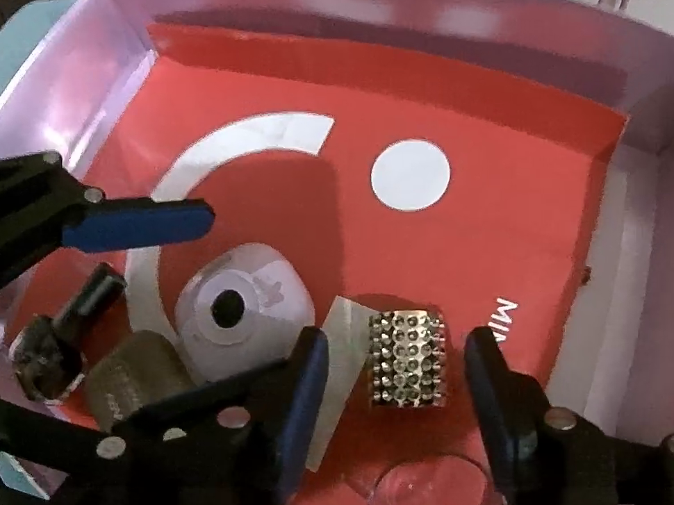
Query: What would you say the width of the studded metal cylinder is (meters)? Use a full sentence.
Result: The studded metal cylinder is approximately 0.023 m in width.
